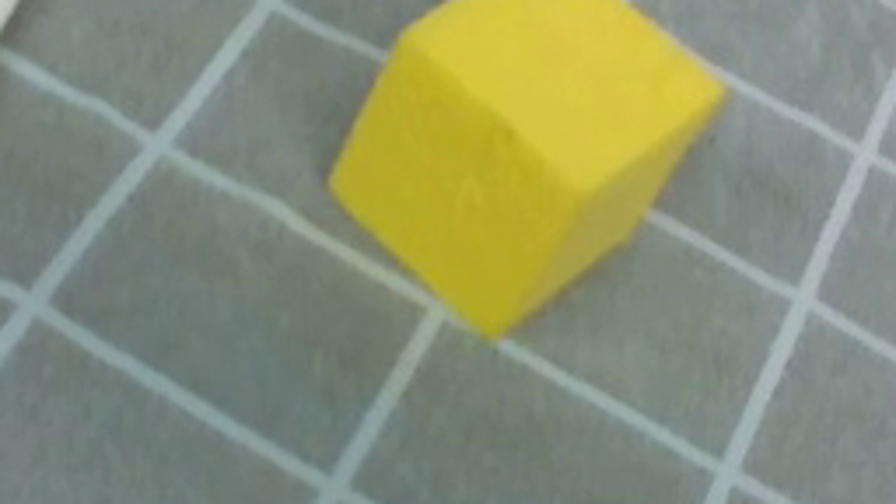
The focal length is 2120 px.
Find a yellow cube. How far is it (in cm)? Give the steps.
Pixel: (530, 113)
Opposite edges: (407, 260), (629, 7)
Span in pixels = sqrt((629 - 407)^2 + (260 - 7)^2) = 337 px
Actual span: about 4.7 cm
Distance = focal length * actual span / span in pixels = 2120 * 4.7 / 337 = 29.6 cm
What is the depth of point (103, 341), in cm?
29.2
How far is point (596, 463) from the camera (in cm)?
30.5
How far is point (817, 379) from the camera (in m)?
0.326
